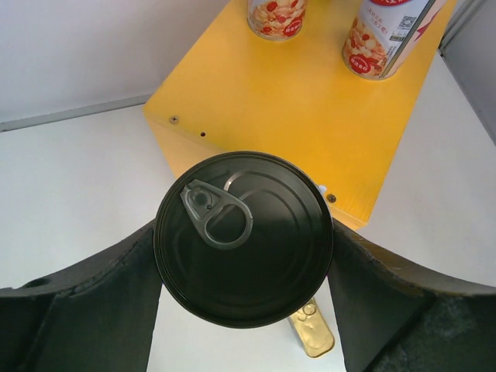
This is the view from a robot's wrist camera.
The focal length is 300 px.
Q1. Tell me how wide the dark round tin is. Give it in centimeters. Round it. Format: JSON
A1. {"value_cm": 7}

